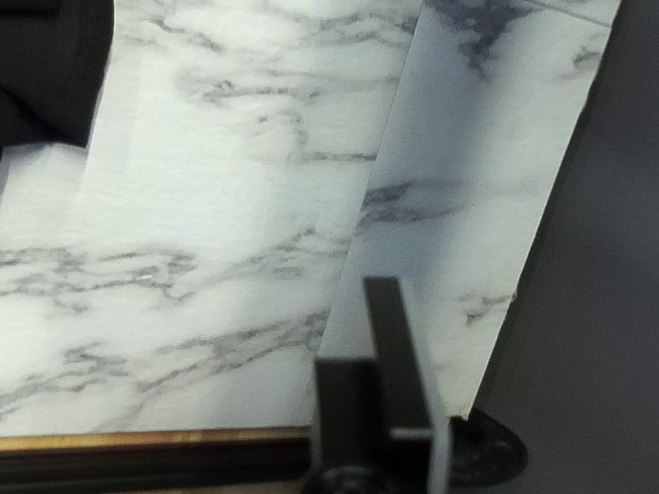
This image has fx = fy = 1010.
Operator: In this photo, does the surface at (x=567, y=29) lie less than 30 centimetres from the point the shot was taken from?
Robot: no
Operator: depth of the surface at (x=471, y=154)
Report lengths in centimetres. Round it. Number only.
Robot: 62
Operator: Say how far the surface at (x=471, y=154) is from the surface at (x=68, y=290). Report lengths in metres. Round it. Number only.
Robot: 0.26
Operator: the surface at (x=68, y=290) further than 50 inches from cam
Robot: no
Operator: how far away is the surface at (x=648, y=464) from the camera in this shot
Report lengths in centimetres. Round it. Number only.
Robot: 64
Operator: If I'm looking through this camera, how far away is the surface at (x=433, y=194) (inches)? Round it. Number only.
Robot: 24
